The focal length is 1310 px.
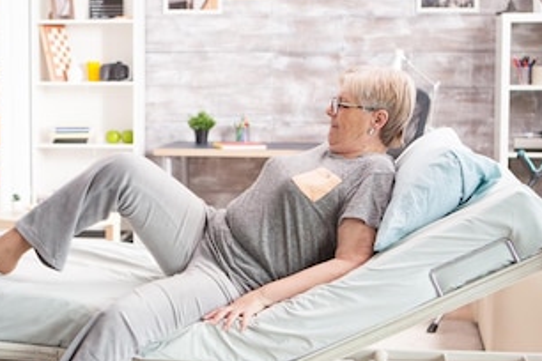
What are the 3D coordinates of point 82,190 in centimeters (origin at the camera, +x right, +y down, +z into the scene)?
(-45, 2, 308)

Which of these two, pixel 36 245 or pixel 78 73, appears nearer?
pixel 36 245

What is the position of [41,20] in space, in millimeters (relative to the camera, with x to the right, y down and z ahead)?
(-1229, -861, 6948)

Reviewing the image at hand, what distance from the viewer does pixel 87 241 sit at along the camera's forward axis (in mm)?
3670

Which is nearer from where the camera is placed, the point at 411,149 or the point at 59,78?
the point at 411,149

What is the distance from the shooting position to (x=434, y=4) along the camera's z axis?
6.88 metres

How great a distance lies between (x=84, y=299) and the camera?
2939 mm

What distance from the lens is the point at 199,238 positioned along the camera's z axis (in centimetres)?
326

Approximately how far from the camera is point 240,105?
7051 millimetres

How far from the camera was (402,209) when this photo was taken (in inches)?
120

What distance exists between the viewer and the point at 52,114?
718cm

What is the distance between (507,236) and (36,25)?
14.9ft

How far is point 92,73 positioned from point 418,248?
14.3 ft

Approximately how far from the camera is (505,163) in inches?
262

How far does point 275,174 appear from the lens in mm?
3257

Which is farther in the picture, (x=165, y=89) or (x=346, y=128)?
(x=165, y=89)

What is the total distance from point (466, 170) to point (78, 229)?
3.07 feet

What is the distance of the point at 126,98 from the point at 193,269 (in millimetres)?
4087

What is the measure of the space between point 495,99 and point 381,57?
0.62m

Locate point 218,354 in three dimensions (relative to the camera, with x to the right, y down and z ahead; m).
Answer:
(-0.12, 0.39, 2.91)

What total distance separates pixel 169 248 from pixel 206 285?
0.21 metres
